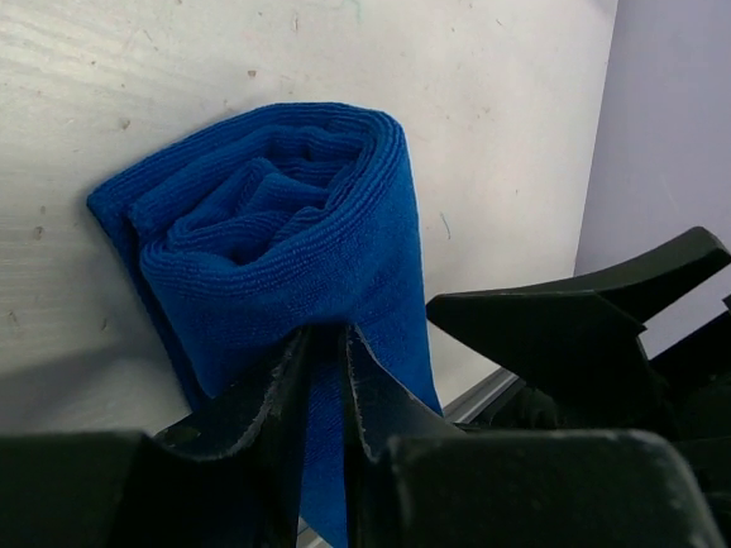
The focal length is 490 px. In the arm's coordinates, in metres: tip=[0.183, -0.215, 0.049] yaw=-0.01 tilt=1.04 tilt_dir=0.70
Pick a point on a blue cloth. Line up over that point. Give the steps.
Blue cloth: pixel (270, 224)
Going straight down, the gripper lands at: (227, 298)
Offset right in the image ≈ -0.015 m (measured in the arm's xy plane; from this camera angle, the point appears right of the landing spot)
Offset up in the image ≈ 0.034 m
Image right, in the arm's axes = (cos(yaw), sin(yaw)) = (cos(-0.01), sin(-0.01)) = (1.000, -0.010)
Image up, in the arm's axes = (-sin(yaw), cos(yaw)) = (0.010, 1.000)
Move = offset right × image right + offset up × image up = -0.015 × (1.000, -0.010) + 0.034 × (0.010, 1.000) = (-0.015, 0.034) m
New position = tip + move = (0.183, -0.215) + (-0.015, 0.034) = (0.168, -0.181) m
Distance to move = √((-0.015)² + 0.034²) = 0.037 m
Lined up to begin with (within 0.02 m)? 0.037 ≥ 0.02, so no
